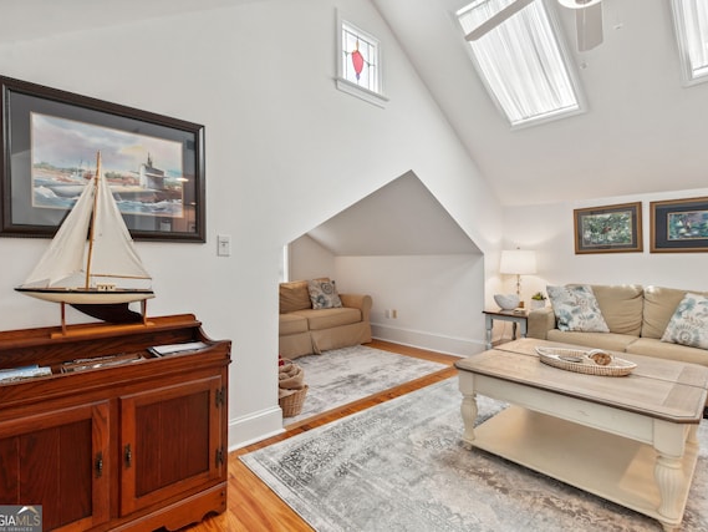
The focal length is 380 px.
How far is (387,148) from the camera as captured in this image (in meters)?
3.23

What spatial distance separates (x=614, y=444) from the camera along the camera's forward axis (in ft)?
6.91

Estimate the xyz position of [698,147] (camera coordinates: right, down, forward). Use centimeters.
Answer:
(281, -96, 301)

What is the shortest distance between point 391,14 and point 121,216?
2781 mm

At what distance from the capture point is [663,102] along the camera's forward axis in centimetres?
288

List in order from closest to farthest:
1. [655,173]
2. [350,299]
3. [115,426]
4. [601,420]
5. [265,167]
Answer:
[115,426] → [601,420] → [265,167] → [655,173] → [350,299]

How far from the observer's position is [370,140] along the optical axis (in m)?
3.07

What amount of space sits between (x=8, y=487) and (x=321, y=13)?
308cm

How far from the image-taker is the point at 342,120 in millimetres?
2871

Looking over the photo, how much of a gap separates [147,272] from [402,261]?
3589 millimetres

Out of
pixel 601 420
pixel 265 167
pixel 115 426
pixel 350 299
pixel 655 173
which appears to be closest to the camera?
pixel 115 426

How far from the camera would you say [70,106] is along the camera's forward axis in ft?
5.63

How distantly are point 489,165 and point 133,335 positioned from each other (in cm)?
378

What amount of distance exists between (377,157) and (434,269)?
201 cm

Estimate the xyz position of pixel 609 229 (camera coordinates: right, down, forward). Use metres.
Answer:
(2.60, -0.37, 3.78)

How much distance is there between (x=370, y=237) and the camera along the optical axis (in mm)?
5008

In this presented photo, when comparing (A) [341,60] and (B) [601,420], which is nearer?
(B) [601,420]

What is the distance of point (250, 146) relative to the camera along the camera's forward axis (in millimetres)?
2362

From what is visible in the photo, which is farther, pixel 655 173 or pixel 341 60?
pixel 655 173

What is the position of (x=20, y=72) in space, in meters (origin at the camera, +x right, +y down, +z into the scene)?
(-1.39, -0.81, 1.60)

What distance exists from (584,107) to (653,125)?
0.55 m

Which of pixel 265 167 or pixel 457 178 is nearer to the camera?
pixel 265 167

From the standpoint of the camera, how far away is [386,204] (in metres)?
4.23
